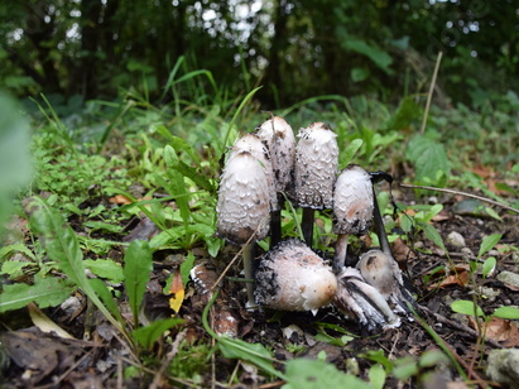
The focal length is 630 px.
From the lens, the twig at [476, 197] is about 25.9 inches away.
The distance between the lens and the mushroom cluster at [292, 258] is 22.0 inches.
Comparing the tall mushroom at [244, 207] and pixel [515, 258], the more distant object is pixel [515, 258].
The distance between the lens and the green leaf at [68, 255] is 19.5 inches.
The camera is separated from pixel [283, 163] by 22.6 inches.
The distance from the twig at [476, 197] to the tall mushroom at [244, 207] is 10.5 inches.
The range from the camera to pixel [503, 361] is 19.4 inches.
